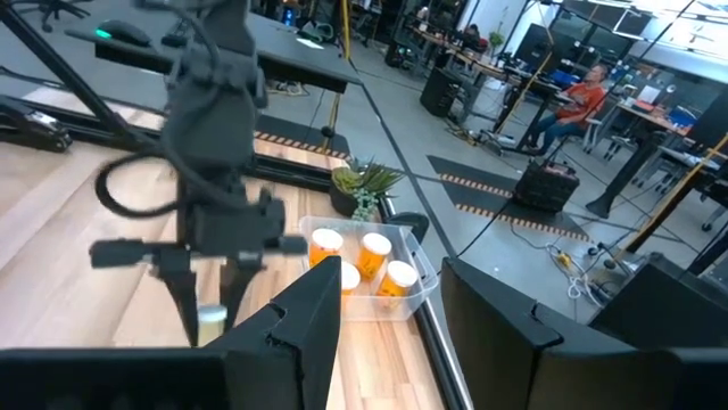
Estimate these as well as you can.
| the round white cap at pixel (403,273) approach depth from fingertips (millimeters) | 376 |
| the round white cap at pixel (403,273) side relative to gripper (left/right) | right |
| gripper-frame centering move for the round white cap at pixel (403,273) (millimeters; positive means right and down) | 50, 225 |
